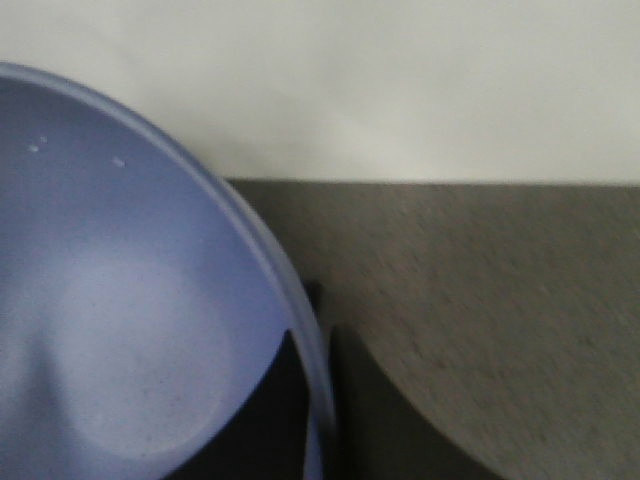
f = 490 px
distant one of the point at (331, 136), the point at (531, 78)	the point at (331, 136)
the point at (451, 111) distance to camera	36.5 centimeters
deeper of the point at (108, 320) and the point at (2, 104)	the point at (108, 320)
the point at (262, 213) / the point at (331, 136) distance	9.7 centimeters
